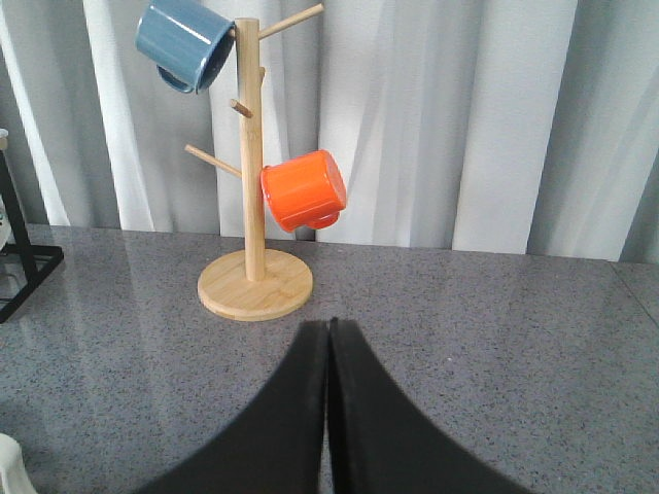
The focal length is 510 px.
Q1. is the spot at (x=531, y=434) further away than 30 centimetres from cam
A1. Yes.

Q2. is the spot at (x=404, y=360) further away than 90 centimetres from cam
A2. No.

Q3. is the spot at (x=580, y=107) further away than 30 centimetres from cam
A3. Yes.

